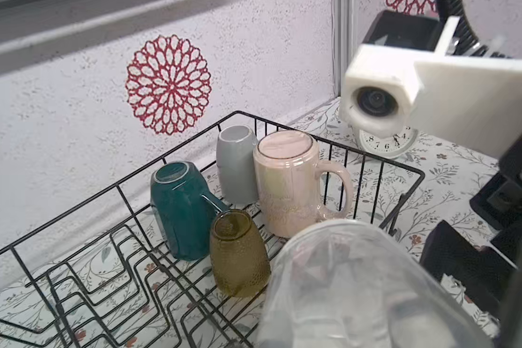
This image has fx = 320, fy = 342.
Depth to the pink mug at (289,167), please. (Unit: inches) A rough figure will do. 15in
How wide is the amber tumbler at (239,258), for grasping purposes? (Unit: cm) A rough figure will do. 6cm
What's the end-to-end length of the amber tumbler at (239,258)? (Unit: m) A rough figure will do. 0.10m
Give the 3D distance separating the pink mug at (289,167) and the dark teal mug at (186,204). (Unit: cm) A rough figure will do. 13cm
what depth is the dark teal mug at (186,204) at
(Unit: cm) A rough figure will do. 39cm
